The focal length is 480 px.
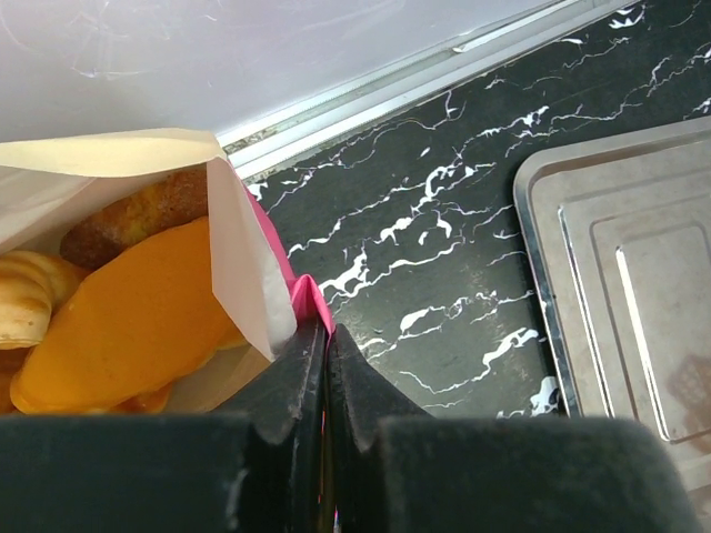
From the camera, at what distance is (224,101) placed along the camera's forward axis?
32.6 cm

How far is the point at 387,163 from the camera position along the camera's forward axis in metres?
0.381

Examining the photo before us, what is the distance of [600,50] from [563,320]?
9.27 inches

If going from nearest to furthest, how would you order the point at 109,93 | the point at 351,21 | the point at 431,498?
the point at 431,498
the point at 109,93
the point at 351,21

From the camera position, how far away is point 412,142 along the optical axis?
0.386 metres

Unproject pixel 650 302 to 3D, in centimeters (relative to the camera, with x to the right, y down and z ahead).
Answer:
(24.9, 3.1, 41.5)

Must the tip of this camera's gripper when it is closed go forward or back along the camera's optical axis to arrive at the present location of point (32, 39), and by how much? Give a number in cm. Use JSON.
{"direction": "forward", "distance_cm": 3.5}

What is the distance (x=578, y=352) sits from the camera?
399 mm

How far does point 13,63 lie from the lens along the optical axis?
19.1 cm

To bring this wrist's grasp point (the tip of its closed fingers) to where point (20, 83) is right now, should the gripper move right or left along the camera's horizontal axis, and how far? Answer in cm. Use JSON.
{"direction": "left", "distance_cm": 14.0}

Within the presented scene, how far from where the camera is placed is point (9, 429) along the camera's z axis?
0.032 meters

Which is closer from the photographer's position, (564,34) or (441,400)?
(441,400)

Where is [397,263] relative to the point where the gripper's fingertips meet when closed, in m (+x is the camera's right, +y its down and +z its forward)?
(0.041, -0.022, 0.229)

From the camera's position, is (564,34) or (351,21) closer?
(351,21)

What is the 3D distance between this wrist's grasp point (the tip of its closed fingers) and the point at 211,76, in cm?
20.6

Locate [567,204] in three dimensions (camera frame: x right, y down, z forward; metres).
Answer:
(0.175, -0.051, 0.406)

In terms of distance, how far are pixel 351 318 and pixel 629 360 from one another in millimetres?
238

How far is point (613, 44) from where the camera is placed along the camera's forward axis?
1.397ft

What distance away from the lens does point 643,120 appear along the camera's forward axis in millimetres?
426

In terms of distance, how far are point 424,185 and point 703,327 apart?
0.897 feet

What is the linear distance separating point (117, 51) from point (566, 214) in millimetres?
346

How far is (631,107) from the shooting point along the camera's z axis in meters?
0.425

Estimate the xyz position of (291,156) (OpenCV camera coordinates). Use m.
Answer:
(-0.050, -0.085, 0.369)

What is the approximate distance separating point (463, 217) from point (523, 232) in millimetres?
51

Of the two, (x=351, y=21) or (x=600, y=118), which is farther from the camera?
(x=600, y=118)

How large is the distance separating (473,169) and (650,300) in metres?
0.189

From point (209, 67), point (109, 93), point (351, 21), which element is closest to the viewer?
point (109, 93)
